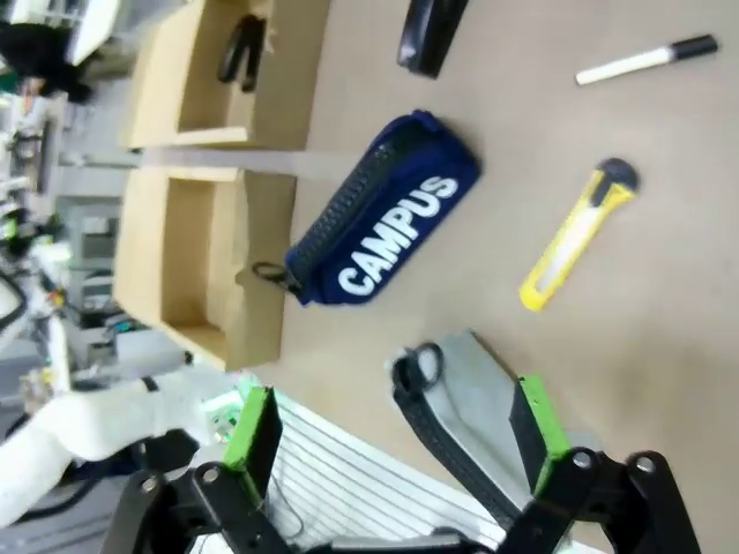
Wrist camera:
Operator: Is the slim yellow utility knife at (574,237) nearer the camera than pixel (306,206) is?
Robot: yep
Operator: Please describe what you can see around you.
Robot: I'm looking at a tan tabletop with a navy pouch, a grey pouch, a yellow cutter, a black-and-white marker and a dark object near the top edge. Two open cardboard boxes sit on the left, with a black item inside the upper one. My gripper fingers with green strips are at the bottom, and a cluttered room with a white robot arm is visible on the left.
Operator: Would you say pixel (476,114) is behind pixel (133,401), depth-wise, from the camera's view?
Robot: nope
Operator: Say the depth of pixel (524,536). I need it in centimeters. Reply in plain English.
Robot: Roughly 7 cm.
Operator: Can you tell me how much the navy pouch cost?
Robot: No, I can't tell its price from the photo.
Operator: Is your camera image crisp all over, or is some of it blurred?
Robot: Some of it is blurred, especially the cluttered background on the left side.
Operator: Say how far pixel (524,536) is from the slim yellow utility knife at (574,237). I need it in centimeters. Reply in plain English.
Robot: 29 cm
